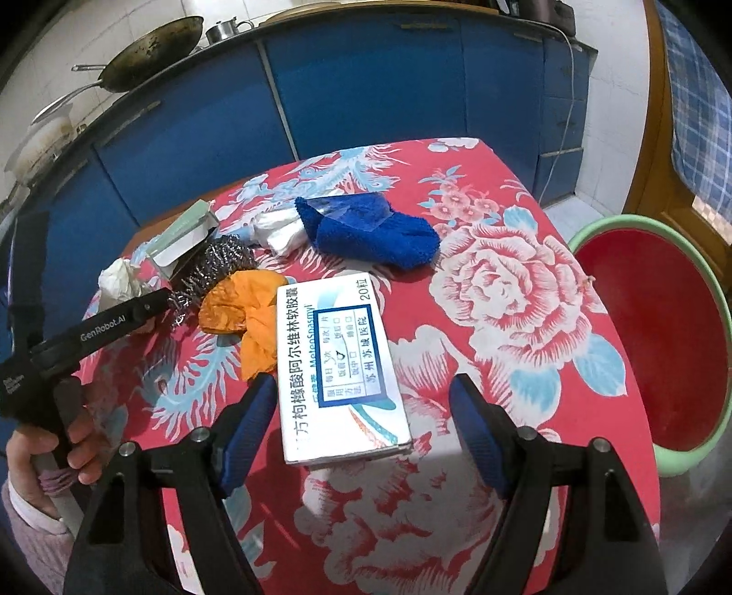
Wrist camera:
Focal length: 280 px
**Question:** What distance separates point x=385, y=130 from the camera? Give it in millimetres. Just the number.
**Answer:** 559

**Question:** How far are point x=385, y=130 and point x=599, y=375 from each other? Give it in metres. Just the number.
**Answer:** 0.633

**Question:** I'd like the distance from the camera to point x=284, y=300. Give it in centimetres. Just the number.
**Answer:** 13.7

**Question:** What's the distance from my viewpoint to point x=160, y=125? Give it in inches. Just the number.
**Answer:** 13.5

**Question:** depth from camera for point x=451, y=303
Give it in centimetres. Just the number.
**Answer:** 15.2

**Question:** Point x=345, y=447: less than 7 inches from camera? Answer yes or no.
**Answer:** Yes.

